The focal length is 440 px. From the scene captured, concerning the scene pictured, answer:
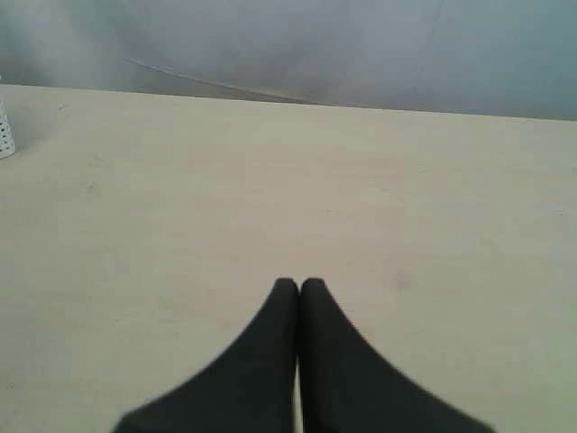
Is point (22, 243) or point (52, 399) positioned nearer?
point (52, 399)

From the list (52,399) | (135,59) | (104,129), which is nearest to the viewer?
(52,399)

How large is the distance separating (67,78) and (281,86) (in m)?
0.47

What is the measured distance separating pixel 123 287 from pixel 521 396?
298 millimetres

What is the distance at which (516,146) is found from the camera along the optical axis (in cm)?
56.8

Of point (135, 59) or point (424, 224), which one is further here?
point (135, 59)

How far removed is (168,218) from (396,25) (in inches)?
25.75

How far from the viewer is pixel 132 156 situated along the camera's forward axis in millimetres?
533

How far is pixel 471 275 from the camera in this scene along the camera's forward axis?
37.9 cm

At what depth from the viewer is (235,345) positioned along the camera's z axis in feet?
0.27

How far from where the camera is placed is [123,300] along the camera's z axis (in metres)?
0.35

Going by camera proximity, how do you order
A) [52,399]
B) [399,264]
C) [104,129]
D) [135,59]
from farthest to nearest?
[135,59]
[104,129]
[399,264]
[52,399]

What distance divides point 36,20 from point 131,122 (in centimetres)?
50.6

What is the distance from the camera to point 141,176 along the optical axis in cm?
49.6

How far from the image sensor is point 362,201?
46.4cm

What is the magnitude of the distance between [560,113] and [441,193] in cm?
64.2

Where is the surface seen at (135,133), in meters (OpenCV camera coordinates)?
(-0.197, -0.085, 0.581)

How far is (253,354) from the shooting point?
3.07 inches

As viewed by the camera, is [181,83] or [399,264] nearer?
[399,264]

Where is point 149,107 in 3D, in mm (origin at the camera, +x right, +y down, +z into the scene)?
(-200, -132, 648)

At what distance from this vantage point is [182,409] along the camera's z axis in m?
0.06

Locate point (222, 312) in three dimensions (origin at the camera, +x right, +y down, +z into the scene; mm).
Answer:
(-50, 87, 340)

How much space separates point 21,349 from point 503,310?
355mm
